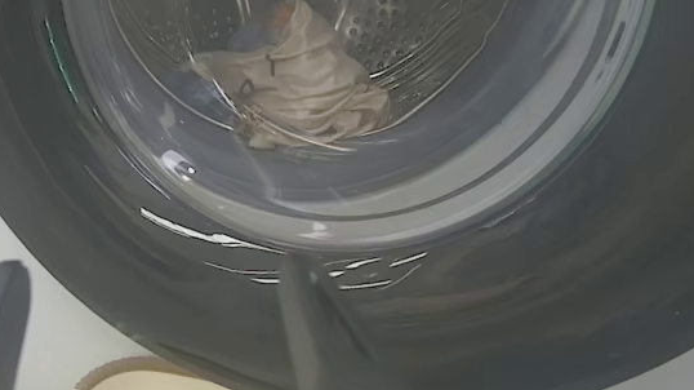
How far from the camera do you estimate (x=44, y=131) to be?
0.38m

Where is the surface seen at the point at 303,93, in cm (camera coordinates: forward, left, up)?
(50.2, 3.3, 7.8)

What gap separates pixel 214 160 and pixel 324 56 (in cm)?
10.7

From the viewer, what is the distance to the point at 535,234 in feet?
1.43

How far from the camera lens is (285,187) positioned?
0.47 meters

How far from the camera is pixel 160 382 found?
51.3cm

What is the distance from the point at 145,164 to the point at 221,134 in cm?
7.2

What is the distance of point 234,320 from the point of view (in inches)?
17.23

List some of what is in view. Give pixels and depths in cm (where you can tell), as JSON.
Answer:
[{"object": "clothes", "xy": [302, 79], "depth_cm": 49.5}, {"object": "drum", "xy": [431, 7]}]

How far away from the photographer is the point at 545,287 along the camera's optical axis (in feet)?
1.46

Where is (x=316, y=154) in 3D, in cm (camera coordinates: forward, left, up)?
(48.8, 2.3, 2.9)

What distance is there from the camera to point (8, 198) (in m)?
0.39

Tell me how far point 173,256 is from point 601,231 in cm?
26.8

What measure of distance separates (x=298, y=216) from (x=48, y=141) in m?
0.18

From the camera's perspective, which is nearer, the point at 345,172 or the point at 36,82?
the point at 36,82

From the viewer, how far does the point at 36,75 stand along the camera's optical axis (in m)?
0.37
